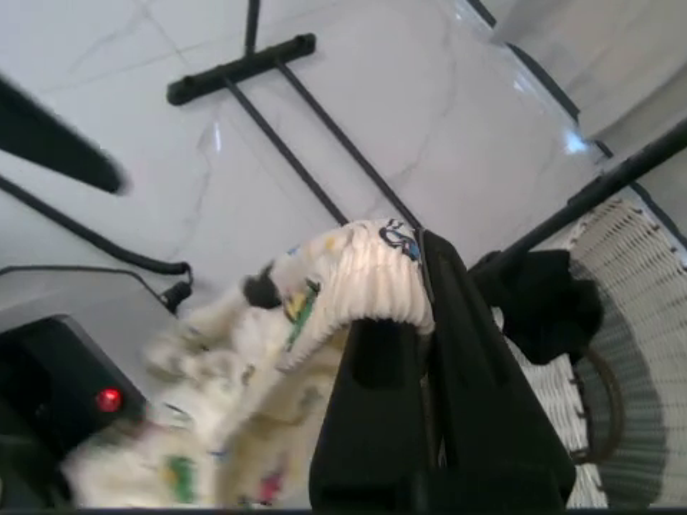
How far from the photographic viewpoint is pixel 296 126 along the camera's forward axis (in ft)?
3.63

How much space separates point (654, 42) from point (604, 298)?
762mm

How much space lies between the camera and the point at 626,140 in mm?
1239

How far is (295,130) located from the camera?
110.0cm

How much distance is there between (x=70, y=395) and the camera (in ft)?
1.88

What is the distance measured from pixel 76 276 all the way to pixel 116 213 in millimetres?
331

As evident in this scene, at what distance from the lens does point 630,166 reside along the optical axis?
0.53 m

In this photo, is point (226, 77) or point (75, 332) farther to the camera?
point (226, 77)

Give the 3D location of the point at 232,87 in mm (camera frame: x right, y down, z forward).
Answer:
(-253, -389, 1079)

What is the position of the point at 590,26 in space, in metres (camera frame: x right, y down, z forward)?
(0.669, -0.627, 1.207)

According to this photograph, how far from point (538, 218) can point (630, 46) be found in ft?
1.65

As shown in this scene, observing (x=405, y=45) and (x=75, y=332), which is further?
(x=405, y=45)

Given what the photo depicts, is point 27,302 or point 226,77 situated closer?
point 27,302

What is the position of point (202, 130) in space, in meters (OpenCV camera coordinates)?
(-0.308, -0.278, 1.037)

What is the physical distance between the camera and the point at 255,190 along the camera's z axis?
101.6 centimetres

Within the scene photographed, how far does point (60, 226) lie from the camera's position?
88.9 cm

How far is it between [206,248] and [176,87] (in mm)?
368

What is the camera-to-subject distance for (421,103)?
1.24 metres

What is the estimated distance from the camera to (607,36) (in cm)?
118.7

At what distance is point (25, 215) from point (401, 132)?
32.62 inches

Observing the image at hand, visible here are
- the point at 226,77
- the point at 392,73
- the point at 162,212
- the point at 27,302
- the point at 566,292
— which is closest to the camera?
the point at 566,292

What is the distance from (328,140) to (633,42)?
831 mm

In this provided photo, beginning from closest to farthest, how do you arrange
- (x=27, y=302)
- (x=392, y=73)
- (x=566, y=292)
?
1. (x=566, y=292)
2. (x=27, y=302)
3. (x=392, y=73)
